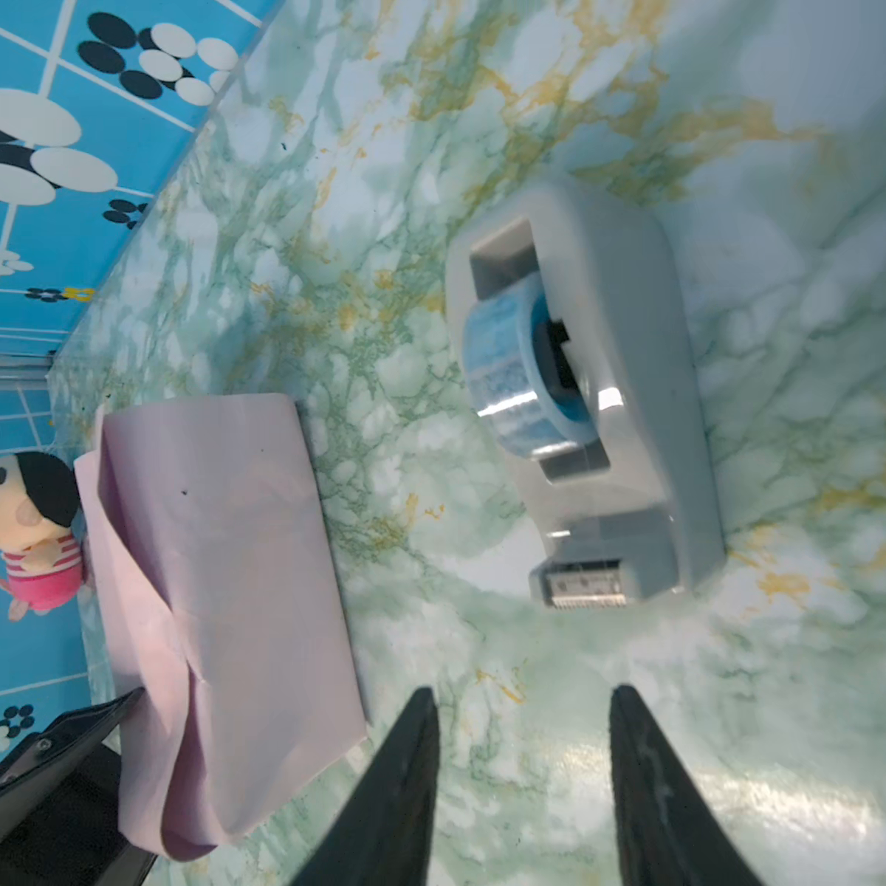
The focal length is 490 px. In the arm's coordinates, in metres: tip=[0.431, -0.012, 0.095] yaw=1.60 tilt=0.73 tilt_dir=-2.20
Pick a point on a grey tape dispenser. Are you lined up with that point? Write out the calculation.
Grey tape dispenser: pixel (601, 385)
Going straight down, the gripper lands at: (659, 590)
Gap right in the picture ≈ -0.001 m
Gap up in the picture ≈ 0.061 m
Picture right, in the arm's axes = (cos(yaw), sin(yaw)) = (cos(1.60), sin(1.60)) = (-0.029, 1.000)
Picture up, in the arm's axes = (-sin(yaw), cos(yaw)) = (-1.000, -0.029)
Move = gap right × picture right + gap up × picture up = -0.001 × (-0.029, 1.000) + 0.061 × (-1.000, -0.029) = (-0.061, -0.003) m
Target = tip + move = (0.431, -0.012) + (-0.061, -0.003) = (0.370, -0.015) m
Length of the move = √((-0.061)² + (-0.003)²) = 0.061 m
Lined up (within 0.02 m)? 0.061 ≥ 0.02, so no
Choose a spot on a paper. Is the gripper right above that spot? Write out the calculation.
Paper: pixel (224, 537)
Going straight down, the gripper lands at: (659, 590)
Gap right in the picture ≈ -0.192 m
Gap up in the picture ≈ -0.002 m
Picture right, in the arm's axes = (cos(yaw), sin(yaw)) = (cos(1.60), sin(1.60)) = (-0.029, 1.000)
Picture up, in the arm's axes = (-sin(yaw), cos(yaw)) = (-1.000, -0.029)
Move = gap right × picture right + gap up × picture up = -0.192 × (-0.029, 1.000) + (-0.002) × (-1.000, -0.029) = (0.008, -0.192) m
Target = tip + move = (0.431, -0.012) + (0.008, -0.192) = (0.439, -0.204) m
Length of the move = √(0.008² + (-0.192)²) = 0.192 m
Lined up (within 0.02 m)? 0.192 ≥ 0.02, so no
